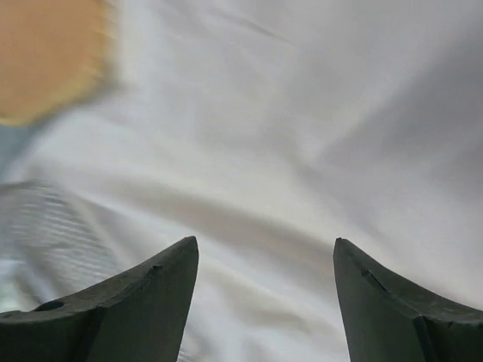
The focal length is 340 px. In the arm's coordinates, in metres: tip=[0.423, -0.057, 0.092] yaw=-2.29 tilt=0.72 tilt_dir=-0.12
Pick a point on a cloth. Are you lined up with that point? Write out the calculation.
Cloth: pixel (265, 129)
Going straight down, the gripper lands at: (322, 202)
Offset right in the picture ≈ -0.040 m
Offset up in the picture ≈ 0.044 m
Picture right, in the arm's axes = (cos(yaw), sin(yaw)) = (cos(-2.29), sin(-2.29)) = (-0.659, -0.752)
Picture up, in the arm's axes = (-sin(yaw), cos(yaw)) = (0.752, -0.659)
Move = offset right × picture right + offset up × picture up = -0.040 × (-0.659, -0.752) + 0.044 × (0.752, -0.659) = (0.059, 0.001) m
Goal = tip + move = (0.423, -0.057) + (0.059, 0.001) = (0.482, -0.056) m
Length of the move = √(0.059² + 0.001²) = 0.059 m
Lined up (within 0.02 m)? 0.059 ≥ 0.02, so no
